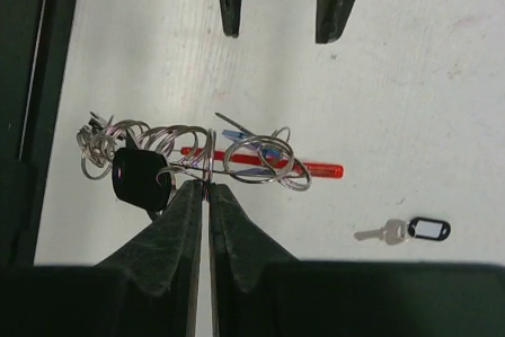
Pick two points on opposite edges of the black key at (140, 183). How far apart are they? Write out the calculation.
Real size ≈ 2.2 cm
Endpoints: (138, 206), (145, 150)
Size in pixels = √((145 - 138)² + (206 - 150)²) = 56 px
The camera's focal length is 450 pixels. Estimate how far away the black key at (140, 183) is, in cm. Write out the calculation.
Depth = focal length · real size / size in pixels = 450 · 2.2 / 56 = 17.7 cm
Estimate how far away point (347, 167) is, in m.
0.408
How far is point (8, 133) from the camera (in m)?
0.345
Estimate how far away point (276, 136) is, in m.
0.389
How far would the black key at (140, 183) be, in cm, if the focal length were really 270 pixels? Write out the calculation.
Depth = focal length · real size / size in pixels = 270 · 2.2 / 56 = 10.6 cm
